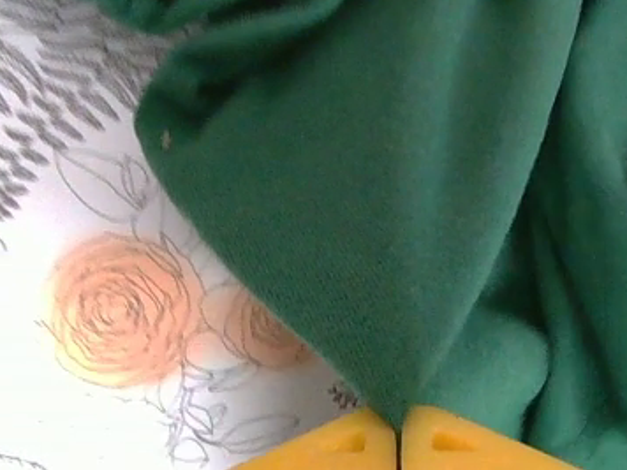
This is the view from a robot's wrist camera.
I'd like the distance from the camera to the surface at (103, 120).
18.6 centimeters

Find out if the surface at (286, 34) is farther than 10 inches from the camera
no

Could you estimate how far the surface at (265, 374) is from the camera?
19.1 centimeters

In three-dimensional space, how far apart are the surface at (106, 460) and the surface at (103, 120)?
8.7 centimeters

